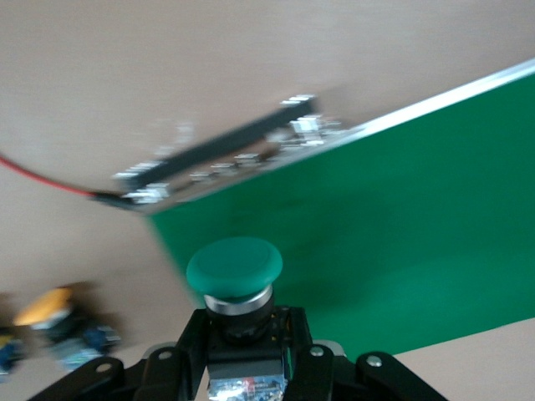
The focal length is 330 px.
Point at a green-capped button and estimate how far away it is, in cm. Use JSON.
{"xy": [232, 267], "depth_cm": 12.8}
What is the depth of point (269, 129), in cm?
19.4
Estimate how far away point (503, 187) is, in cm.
17.1
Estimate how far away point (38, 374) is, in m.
0.33
